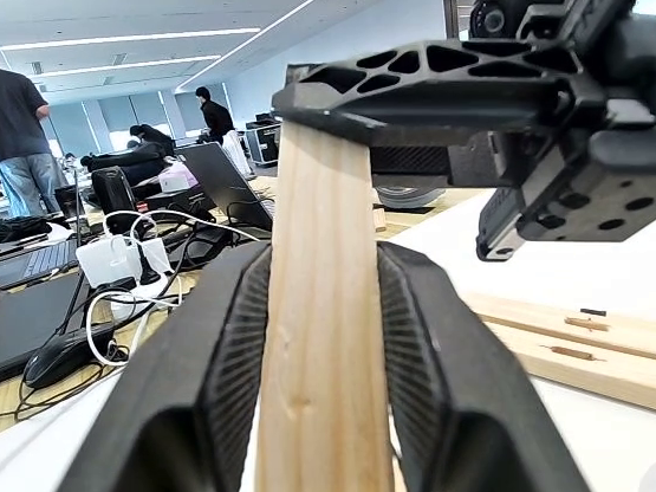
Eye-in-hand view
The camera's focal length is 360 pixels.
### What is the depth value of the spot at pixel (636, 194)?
Looking through the camera, the spot at pixel (636, 194) is about 12.1 cm away.

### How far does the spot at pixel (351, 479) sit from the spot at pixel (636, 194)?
A string stretched from the spot at pixel (636, 194) to the spot at pixel (351, 479) would measure 12.7 cm.

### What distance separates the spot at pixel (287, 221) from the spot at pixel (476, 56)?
The straight-line distance between the spot at pixel (287, 221) and the spot at pixel (476, 56) is 7.7 cm.

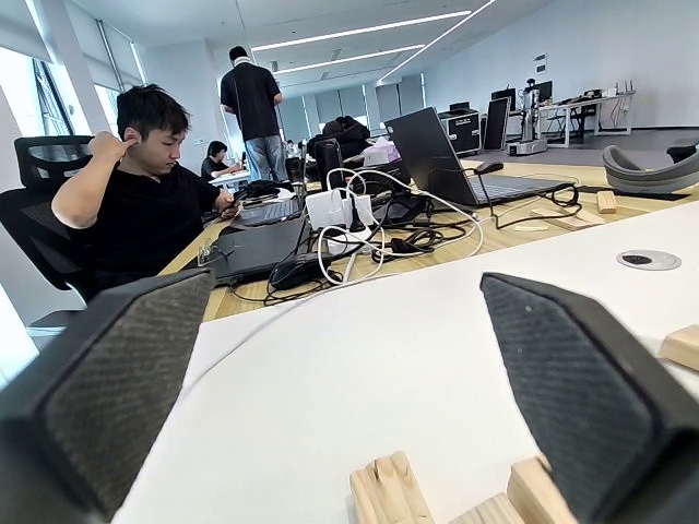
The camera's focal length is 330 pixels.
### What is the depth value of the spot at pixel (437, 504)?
Looking through the camera, the spot at pixel (437, 504) is about 20.0 cm away.

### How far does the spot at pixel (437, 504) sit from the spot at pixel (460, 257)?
A string stretched from the spot at pixel (460, 257) to the spot at pixel (437, 504) would measure 42.8 cm.

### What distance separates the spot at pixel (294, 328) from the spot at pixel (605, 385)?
The straight-line distance between the spot at pixel (294, 328) and the spot at pixel (605, 385) is 40.8 cm.

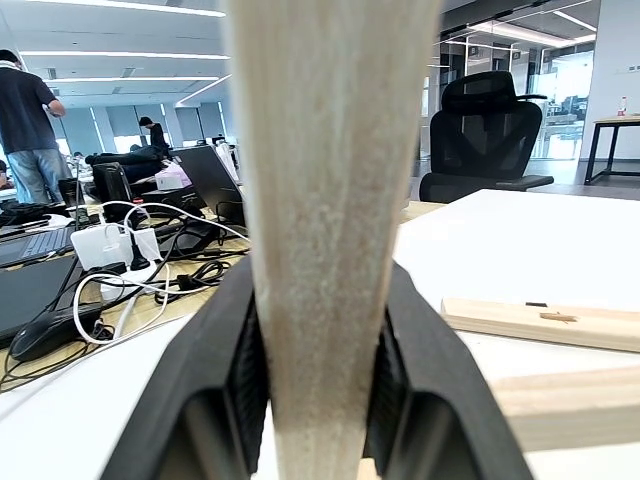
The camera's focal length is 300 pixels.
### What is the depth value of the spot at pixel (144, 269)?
Looking through the camera, the spot at pixel (144, 269) is about 59.2 cm away.

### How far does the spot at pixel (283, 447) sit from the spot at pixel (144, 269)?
A string stretched from the spot at pixel (144, 269) to the spot at pixel (283, 447) would measure 61.5 cm.

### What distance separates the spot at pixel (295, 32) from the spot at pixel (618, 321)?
The straight-line distance between the spot at pixel (295, 32) and the spot at pixel (618, 321) is 41.9 cm.

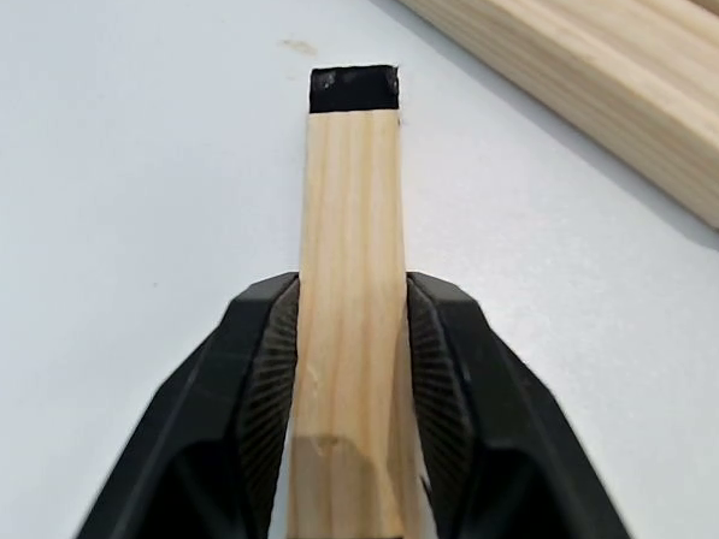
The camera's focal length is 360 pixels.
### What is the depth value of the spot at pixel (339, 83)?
Looking through the camera, the spot at pixel (339, 83) is about 11.5 cm away.

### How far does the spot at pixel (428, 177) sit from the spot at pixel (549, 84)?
A string stretched from the spot at pixel (549, 84) to the spot at pixel (428, 177) would measure 4.6 cm.

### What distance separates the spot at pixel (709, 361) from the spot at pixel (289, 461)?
The straight-line distance between the spot at pixel (709, 361) and the spot at pixel (289, 461) is 10.6 cm.

